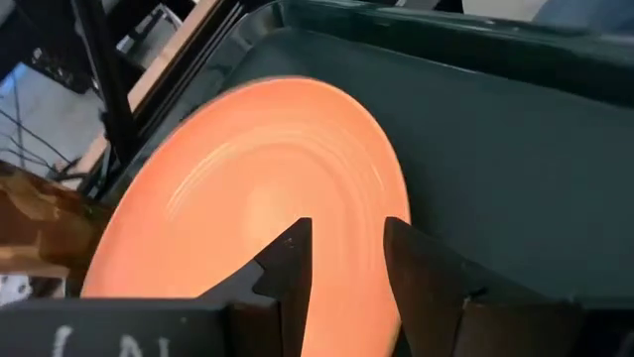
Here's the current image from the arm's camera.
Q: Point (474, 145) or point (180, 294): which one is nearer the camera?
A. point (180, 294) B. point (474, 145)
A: B
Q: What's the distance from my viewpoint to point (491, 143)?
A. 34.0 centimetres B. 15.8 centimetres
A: B
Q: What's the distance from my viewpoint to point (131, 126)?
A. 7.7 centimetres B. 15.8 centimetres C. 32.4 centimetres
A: C
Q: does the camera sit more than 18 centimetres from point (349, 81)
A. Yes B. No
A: A
